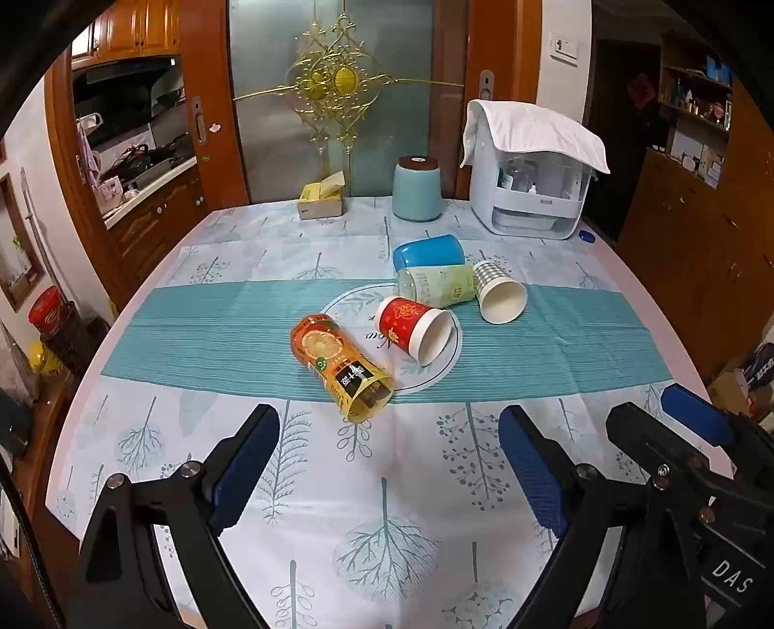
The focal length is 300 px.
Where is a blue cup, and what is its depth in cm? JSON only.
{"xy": [428, 252], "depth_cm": 44.6}
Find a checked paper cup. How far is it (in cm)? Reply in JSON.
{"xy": [498, 292], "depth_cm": 39.5}
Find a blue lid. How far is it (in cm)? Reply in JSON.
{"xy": [587, 236], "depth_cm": 63.1}
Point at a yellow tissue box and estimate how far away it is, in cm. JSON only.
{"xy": [322, 196], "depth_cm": 62.5}
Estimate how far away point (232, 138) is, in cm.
60.2
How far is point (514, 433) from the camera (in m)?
0.097
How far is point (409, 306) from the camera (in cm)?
35.1
